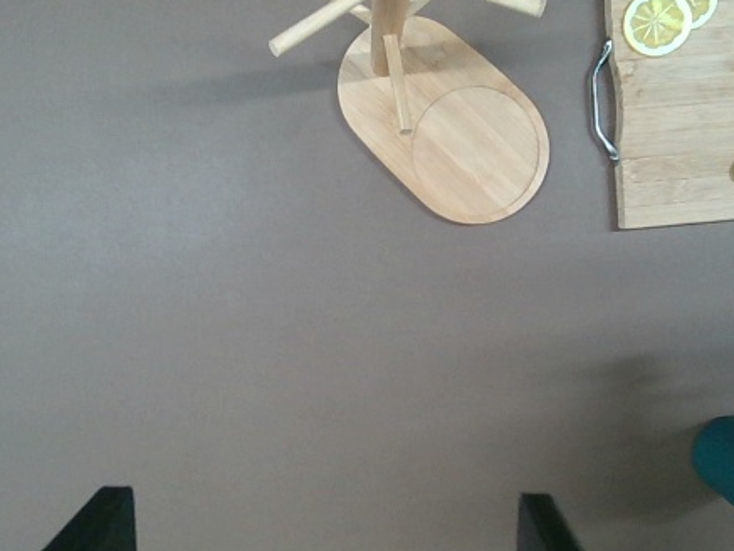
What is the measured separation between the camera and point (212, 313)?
626 mm

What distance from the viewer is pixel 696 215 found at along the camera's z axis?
60.6 centimetres

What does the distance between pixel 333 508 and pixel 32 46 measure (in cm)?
52.7

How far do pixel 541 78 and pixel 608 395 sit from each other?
0.312 m

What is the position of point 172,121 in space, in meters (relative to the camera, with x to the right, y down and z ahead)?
(-0.184, -0.145, 0.615)

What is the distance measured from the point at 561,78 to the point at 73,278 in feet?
1.647

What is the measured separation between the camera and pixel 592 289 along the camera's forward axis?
627 mm

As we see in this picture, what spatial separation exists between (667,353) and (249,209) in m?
0.429

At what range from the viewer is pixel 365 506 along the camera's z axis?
640 millimetres

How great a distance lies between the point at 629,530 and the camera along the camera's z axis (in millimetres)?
643

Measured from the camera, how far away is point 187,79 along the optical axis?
0.612 metres

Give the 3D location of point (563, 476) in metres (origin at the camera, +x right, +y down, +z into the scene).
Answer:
(0.194, 0.199, 0.639)

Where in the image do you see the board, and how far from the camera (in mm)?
(714, 157), 602 mm

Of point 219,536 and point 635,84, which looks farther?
point 219,536

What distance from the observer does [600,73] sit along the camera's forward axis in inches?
23.92

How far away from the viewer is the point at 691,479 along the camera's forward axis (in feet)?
2.103

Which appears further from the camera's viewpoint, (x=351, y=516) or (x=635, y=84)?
(x=351, y=516)
